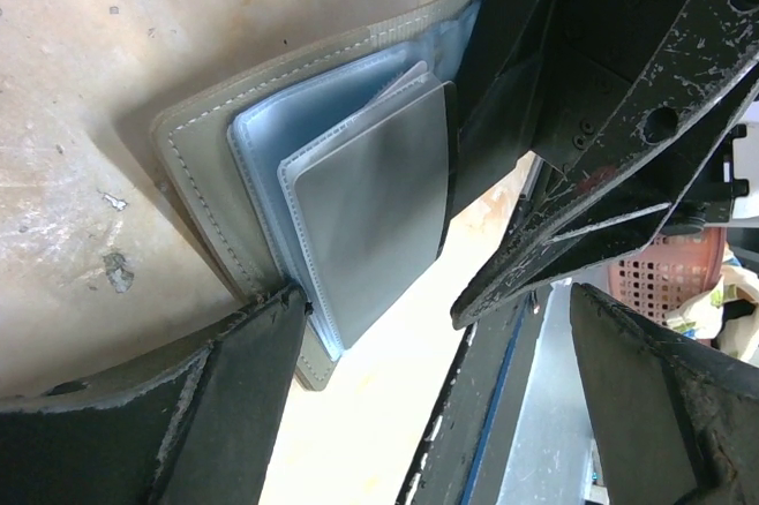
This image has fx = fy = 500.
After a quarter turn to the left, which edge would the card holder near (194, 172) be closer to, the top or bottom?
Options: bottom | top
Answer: bottom
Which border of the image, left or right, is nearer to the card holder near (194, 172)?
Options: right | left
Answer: left
